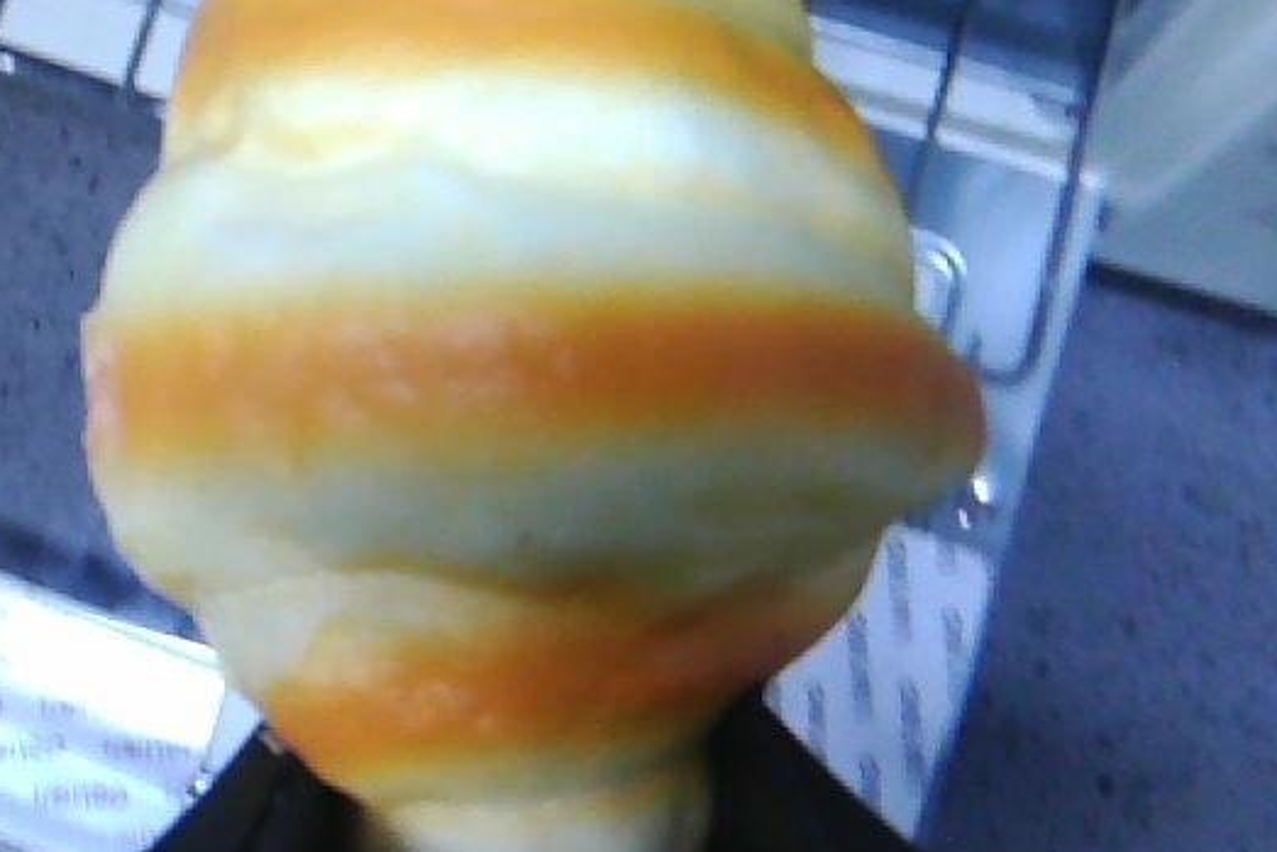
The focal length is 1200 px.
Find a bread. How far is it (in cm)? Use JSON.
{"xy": [523, 389], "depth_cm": 7.3}
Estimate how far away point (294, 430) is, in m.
0.08
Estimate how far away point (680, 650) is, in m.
0.08
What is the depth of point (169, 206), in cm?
8.6
